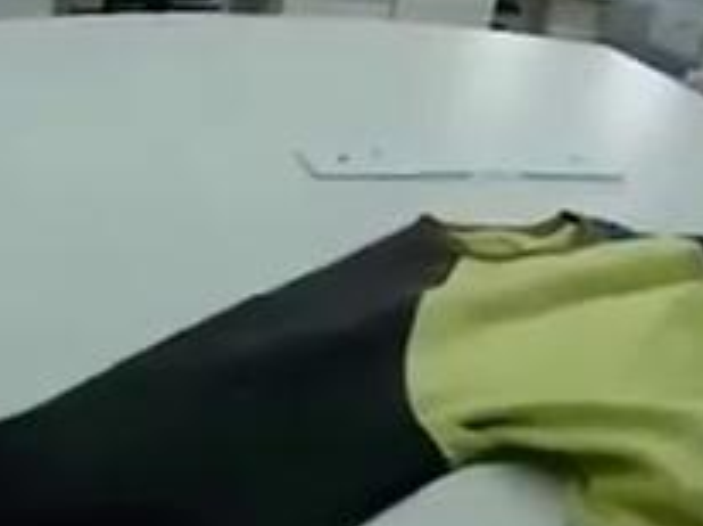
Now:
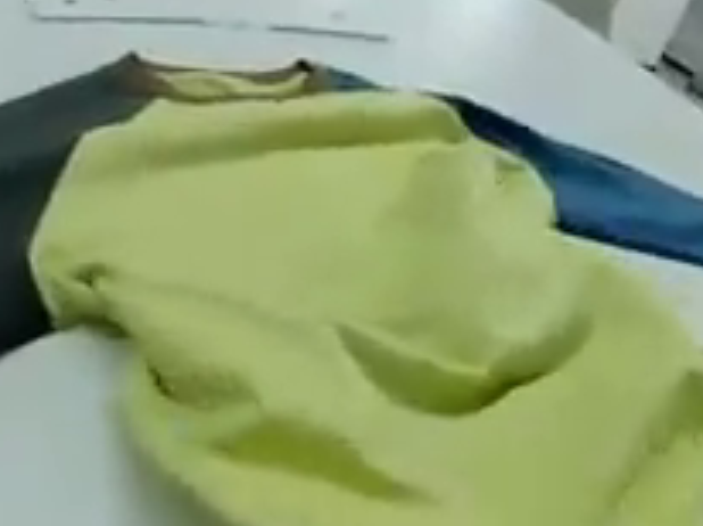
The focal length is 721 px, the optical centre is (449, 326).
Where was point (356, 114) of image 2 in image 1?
[629, 262]
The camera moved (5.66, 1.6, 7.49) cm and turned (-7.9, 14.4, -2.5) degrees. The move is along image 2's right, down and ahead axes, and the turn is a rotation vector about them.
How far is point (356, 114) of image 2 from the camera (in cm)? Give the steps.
Match in image 1: (629, 262)
Lens distortion: too large to triangulate
Estimated depth ≈ 38.0 cm
